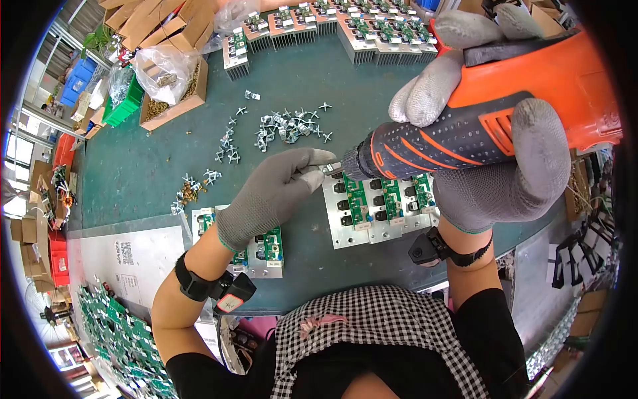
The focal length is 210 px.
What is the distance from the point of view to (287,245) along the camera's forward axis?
35.4 cm

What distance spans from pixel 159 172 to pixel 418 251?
21.79 inches

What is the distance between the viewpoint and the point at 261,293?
1.117ft

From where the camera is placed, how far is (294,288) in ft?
1.126

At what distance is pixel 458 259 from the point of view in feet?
0.617

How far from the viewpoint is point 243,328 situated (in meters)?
0.689

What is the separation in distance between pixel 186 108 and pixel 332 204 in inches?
16.28

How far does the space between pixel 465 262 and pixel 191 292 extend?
320 mm

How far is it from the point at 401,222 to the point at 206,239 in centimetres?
25.9

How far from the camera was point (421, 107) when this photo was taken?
0.249 ft

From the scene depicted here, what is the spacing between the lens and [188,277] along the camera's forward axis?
0.593ft

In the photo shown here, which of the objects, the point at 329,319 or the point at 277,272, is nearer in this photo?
the point at 329,319

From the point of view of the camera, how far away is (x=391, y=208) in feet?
0.964

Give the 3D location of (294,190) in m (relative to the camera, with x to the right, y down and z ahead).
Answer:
(-0.022, -0.001, 0.212)

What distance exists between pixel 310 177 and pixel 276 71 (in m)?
0.325

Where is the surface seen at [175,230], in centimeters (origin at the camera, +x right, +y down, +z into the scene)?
(-31.0, 8.8, 37.0)

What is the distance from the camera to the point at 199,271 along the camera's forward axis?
186 mm

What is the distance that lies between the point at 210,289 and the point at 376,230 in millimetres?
248

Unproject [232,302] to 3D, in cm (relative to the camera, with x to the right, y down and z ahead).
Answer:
(-10.4, 13.9, 21.3)
